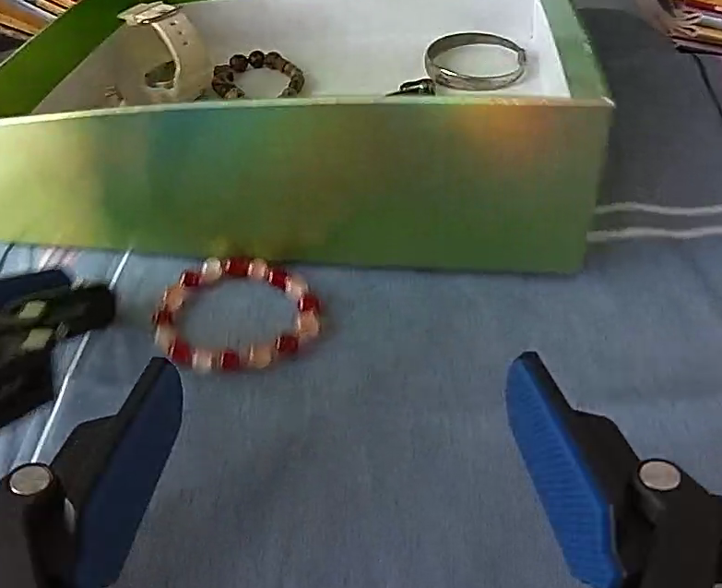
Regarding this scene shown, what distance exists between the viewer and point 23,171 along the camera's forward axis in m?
0.205

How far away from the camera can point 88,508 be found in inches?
2.80

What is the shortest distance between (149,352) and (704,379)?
0.197 metres

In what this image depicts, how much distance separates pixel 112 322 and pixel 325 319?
86mm

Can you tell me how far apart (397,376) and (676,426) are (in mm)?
94

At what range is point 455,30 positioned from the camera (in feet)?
1.042

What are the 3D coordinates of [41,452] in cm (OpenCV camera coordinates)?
(-11.3, 6.0, 17.5)

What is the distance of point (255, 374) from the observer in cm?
19.1

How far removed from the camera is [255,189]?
0.633ft

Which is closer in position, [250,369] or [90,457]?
[90,457]

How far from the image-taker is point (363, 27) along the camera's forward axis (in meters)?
0.325

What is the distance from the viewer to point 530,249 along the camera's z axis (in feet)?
0.636

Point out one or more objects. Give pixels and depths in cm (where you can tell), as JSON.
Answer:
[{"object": "box", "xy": [266, 174], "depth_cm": 18.6}, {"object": "silver bangle", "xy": [476, 59]}]

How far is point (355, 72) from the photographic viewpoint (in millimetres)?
317

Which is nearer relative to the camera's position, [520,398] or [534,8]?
[520,398]

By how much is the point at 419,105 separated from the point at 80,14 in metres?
0.253

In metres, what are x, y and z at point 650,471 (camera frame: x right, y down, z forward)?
(0.044, 0.028, 0.076)

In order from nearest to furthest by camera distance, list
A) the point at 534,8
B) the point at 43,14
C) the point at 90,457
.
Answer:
1. the point at 90,457
2. the point at 534,8
3. the point at 43,14
